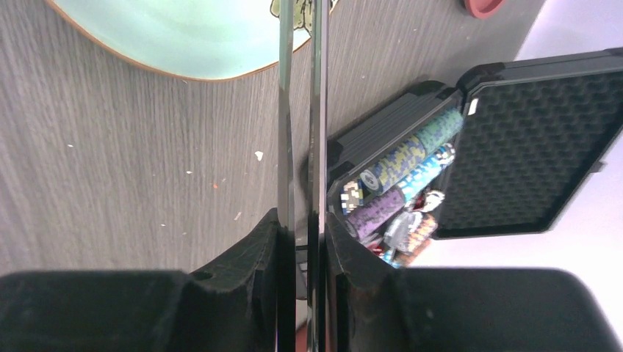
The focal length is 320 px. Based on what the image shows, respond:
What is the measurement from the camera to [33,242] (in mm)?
195

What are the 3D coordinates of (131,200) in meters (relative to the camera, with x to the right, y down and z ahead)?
(-0.125, 0.015, 0.223)

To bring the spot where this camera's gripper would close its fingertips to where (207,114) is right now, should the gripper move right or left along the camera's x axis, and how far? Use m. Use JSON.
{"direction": "left", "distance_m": 0.068}

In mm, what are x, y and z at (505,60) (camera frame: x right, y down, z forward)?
(325, -197, 518)

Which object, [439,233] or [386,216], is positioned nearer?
[386,216]

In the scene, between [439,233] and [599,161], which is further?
[439,233]

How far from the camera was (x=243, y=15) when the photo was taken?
7.73 inches

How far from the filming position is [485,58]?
0.467 metres

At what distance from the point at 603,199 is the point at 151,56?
680mm

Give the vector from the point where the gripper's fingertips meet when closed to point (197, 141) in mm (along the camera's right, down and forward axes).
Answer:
(-78, -46, 83)

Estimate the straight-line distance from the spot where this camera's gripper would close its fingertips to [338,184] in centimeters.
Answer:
14.3

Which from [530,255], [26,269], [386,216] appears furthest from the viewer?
[530,255]

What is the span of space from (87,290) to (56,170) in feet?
0.637

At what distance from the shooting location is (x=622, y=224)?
51.1cm

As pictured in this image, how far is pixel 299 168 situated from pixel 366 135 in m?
0.076

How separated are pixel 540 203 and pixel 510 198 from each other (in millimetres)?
55

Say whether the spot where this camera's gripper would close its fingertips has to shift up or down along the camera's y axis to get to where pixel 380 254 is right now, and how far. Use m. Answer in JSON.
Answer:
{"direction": "down", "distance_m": 0.088}

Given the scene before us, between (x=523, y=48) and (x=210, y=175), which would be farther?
(x=523, y=48)

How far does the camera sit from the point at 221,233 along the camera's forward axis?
0.301 meters

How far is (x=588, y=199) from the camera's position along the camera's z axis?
1.759 ft

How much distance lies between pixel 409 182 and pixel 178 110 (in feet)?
0.850

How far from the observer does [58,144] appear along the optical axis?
17.7cm

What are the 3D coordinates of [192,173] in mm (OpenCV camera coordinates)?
(-89, -5, 245)

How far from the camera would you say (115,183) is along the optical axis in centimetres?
20.9

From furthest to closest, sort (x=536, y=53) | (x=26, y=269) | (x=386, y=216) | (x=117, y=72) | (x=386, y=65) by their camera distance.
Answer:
1. (x=536, y=53)
2. (x=386, y=216)
3. (x=386, y=65)
4. (x=26, y=269)
5. (x=117, y=72)

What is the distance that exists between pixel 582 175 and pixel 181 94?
547 mm

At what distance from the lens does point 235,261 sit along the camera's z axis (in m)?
0.086
